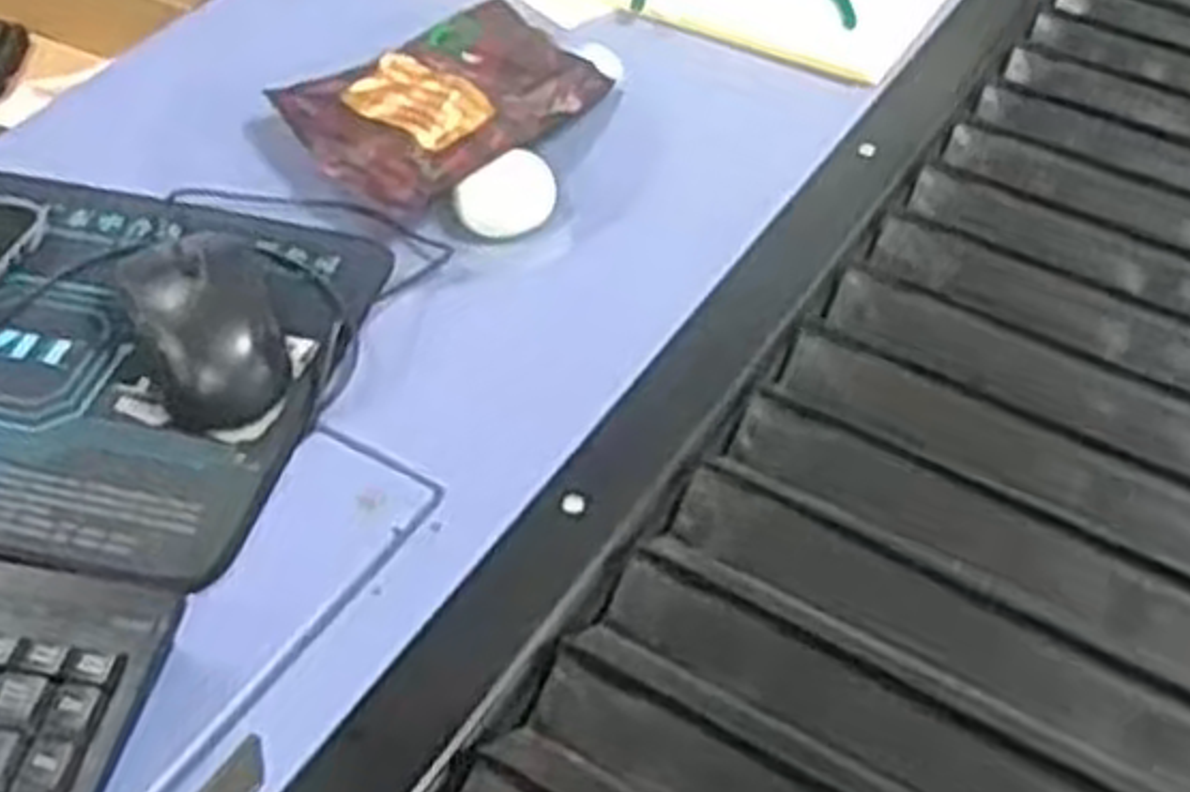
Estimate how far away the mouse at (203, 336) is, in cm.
60.4
